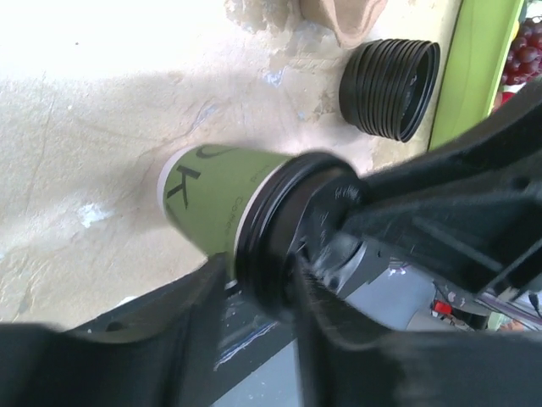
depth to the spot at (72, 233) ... 18.5 centimeters
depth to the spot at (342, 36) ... 23.4 centimeters
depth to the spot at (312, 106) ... 30.0 centimeters
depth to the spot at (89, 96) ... 17.0 centimeters
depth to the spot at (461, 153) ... 17.4 centimeters
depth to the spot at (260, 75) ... 24.7 centimeters
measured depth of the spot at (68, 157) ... 17.2 centimeters
